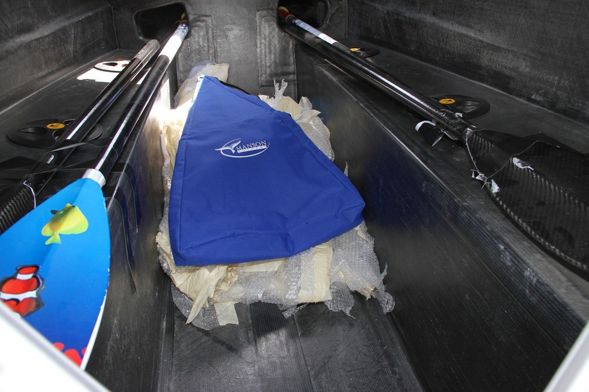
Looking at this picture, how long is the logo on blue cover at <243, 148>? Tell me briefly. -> At its longest, the logo on blue cover at <243, 148> measures roughly 0.14 m.
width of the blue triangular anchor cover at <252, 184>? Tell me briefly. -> The breadth of the blue triangular anchor cover at <252, 184> is about 0.45 m.
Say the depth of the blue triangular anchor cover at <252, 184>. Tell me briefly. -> The camera is separated from the blue triangular anchor cover at <252, 184> by 1.41 m.
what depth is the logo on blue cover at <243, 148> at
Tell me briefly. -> The logo on blue cover at <243, 148> has a depth from the camera of 1.50 m.
